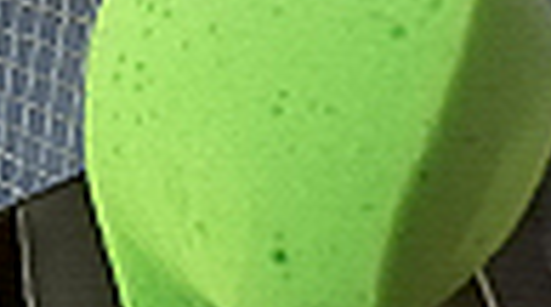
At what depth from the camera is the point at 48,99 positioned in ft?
2.471

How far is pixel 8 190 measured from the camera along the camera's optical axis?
0.817 metres

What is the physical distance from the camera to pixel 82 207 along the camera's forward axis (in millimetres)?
450

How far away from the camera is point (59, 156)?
0.757m

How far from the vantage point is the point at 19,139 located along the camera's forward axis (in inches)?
31.11

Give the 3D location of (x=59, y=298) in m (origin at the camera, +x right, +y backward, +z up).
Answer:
(-0.209, -0.461, -0.142)

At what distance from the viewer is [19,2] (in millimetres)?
751

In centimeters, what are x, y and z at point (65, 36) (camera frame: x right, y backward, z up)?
(-32.4, -72.2, 18.0)

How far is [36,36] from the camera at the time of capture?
74.6cm

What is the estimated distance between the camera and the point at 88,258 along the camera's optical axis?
17.61 inches

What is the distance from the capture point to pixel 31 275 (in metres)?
0.476

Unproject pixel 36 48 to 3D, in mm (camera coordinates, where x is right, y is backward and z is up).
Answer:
(-385, -748, 170)
